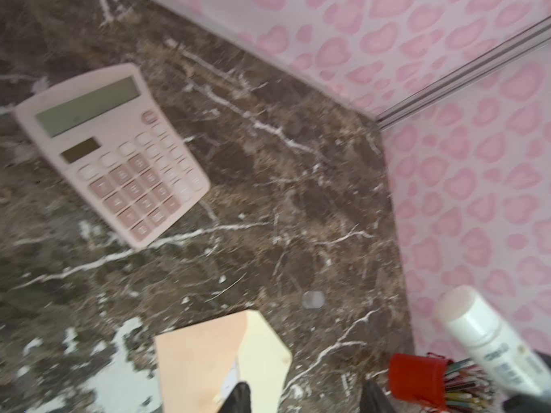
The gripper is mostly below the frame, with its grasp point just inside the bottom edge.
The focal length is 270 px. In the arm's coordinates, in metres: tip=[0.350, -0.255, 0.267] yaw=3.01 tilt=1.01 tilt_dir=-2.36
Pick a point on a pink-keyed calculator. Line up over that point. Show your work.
Pink-keyed calculator: pixel (98, 126)
Where the gripper would land: (120, 348)
Gap right in the image ≈ -0.054 m
Gap up in the image ≈ 0.195 m
Image right, in the arm's axes = (cos(yaw), sin(yaw)) = (cos(3.01), sin(3.01)) = (-0.991, 0.131)
Image up, in the arm's axes = (-sin(yaw), cos(yaw)) = (-0.131, -0.991)
Move = gap right × image right + gap up × image up = -0.054 × (-0.991, 0.131) + 0.195 × (-0.131, -0.991) = (0.028, -0.200) m
Target = tip + move = (0.350, -0.255) + (0.028, -0.200) = (0.378, -0.455) m
Length of the move = √(0.028² + (-0.200)²) = 0.202 m
Lined up already (within 0.02 m)? 0.202 ≥ 0.02, so no
